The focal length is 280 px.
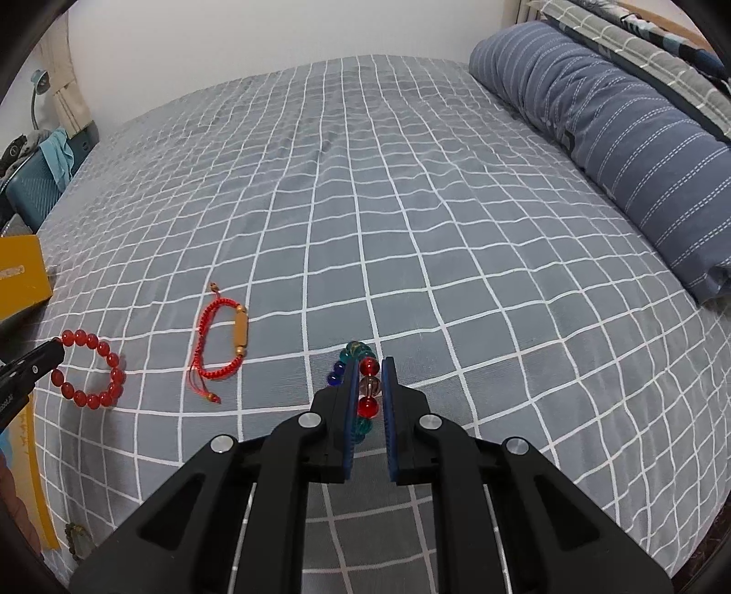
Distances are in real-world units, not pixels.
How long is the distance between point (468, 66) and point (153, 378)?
43.94 inches

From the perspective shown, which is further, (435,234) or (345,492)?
(435,234)

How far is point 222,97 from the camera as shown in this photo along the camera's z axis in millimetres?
603

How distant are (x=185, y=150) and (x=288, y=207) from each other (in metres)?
0.43

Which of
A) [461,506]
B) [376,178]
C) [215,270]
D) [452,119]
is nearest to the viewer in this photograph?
[461,506]

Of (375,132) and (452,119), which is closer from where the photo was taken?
(375,132)

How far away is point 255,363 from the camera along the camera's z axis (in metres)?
0.18

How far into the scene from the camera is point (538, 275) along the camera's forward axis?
0.747ft

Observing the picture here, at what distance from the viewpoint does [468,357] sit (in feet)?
0.61

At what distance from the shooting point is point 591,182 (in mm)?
363

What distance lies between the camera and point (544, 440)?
0.15 meters

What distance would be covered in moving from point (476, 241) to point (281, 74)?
85.8 centimetres

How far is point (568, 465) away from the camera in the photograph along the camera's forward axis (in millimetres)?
133

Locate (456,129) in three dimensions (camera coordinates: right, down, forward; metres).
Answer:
(0.159, -0.318, 0.450)

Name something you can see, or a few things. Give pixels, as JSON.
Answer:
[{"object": "multicolour bead bracelet", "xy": [368, 389]}, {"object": "rolled blue striped duvet", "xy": [617, 128]}]

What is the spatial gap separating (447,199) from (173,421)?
0.34 m

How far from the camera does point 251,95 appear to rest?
596mm

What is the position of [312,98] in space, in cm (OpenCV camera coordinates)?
(-15.1, -49.6, 56.2)
